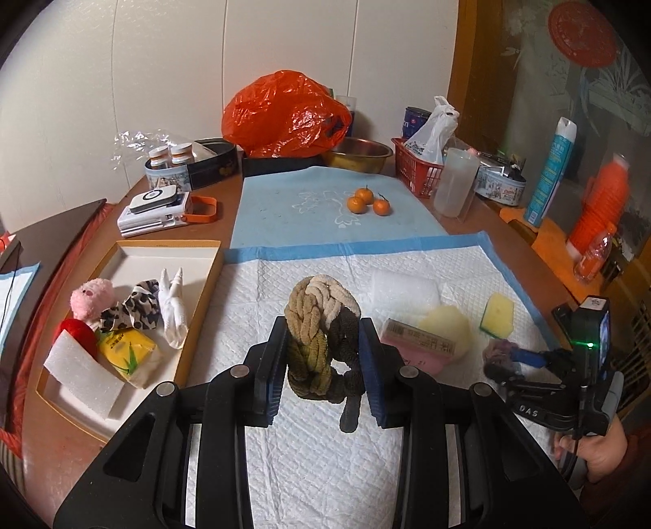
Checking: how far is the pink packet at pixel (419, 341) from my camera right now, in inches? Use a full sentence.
The pink packet at pixel (419, 341) appears at a camera distance of 8.2 inches.

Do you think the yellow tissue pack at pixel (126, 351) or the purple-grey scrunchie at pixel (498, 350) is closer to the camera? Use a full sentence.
In this photo, of the yellow tissue pack at pixel (126, 351) and the purple-grey scrunchie at pixel (498, 350), the one closer to the camera is the yellow tissue pack.

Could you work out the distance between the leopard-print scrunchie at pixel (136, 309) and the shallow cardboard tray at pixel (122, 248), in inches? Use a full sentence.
Between the leopard-print scrunchie at pixel (136, 309) and the shallow cardboard tray at pixel (122, 248), the distance is 7.3 inches.

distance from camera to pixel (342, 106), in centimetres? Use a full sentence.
Along the camera's viewing axis, pixel (342, 106) is 47.4 centimetres out.

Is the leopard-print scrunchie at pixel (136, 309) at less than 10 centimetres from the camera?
Nope.

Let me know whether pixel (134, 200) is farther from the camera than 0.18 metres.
Yep.

